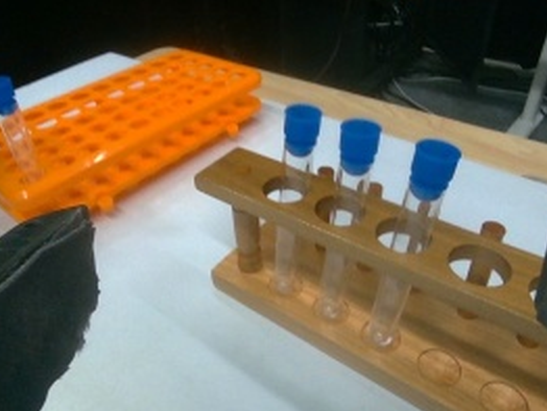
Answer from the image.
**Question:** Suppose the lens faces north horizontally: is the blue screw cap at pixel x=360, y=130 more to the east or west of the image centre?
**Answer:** East

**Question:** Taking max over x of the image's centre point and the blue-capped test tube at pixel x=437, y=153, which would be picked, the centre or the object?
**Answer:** The object

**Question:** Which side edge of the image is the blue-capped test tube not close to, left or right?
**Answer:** Left

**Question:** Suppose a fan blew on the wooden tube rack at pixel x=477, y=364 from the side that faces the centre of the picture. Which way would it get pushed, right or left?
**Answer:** Right

